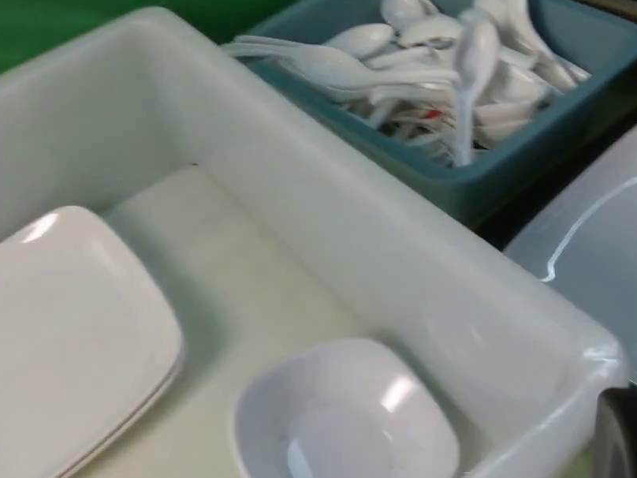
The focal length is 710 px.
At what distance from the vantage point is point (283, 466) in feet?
1.493

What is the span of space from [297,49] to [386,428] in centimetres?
35.9

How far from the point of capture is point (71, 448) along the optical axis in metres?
0.483

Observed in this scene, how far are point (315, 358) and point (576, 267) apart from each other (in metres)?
0.202

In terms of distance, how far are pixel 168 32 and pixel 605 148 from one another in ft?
1.217

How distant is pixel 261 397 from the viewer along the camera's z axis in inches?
18.94

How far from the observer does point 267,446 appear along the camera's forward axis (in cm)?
46.2

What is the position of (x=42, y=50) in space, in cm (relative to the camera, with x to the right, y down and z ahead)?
(-22.5, -15.5, 61.3)

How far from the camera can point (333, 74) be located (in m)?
0.629

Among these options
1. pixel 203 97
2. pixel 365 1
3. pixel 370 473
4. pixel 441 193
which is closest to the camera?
pixel 370 473

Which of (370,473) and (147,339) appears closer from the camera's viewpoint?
(370,473)

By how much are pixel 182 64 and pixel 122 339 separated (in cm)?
22.1

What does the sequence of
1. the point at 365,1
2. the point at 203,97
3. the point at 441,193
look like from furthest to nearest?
the point at 365,1, the point at 203,97, the point at 441,193

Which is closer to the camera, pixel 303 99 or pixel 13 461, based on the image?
pixel 13 461

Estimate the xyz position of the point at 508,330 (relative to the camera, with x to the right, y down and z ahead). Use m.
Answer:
(0.095, 0.046, 0.349)

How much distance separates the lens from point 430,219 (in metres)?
0.387

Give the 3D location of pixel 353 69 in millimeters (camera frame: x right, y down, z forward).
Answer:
(31, -150, 630)

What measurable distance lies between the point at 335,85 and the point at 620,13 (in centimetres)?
24.8

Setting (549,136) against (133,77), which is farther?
(133,77)

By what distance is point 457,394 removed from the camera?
445 millimetres

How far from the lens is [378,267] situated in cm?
45.0

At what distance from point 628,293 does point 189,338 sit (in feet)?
1.064

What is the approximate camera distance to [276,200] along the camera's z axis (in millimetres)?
552
